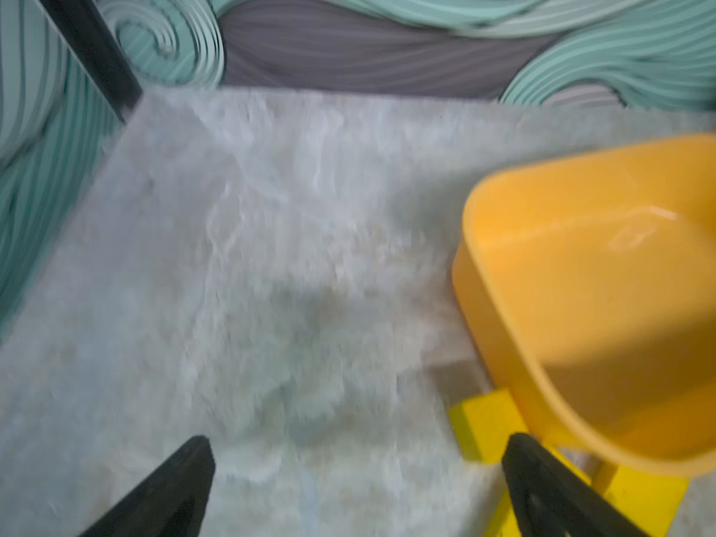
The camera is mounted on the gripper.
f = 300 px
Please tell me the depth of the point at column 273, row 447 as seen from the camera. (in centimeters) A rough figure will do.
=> I'd say 17 cm.
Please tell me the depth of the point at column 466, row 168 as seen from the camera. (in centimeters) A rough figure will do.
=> I'd say 28 cm.
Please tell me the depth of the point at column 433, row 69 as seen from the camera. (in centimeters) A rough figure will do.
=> I'd say 34 cm.
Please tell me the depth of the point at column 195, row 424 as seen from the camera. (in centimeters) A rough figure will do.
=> I'd say 17 cm.
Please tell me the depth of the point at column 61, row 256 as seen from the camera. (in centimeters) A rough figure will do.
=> I'd say 22 cm.
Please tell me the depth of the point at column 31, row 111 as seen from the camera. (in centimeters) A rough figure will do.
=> I'd say 26 cm.
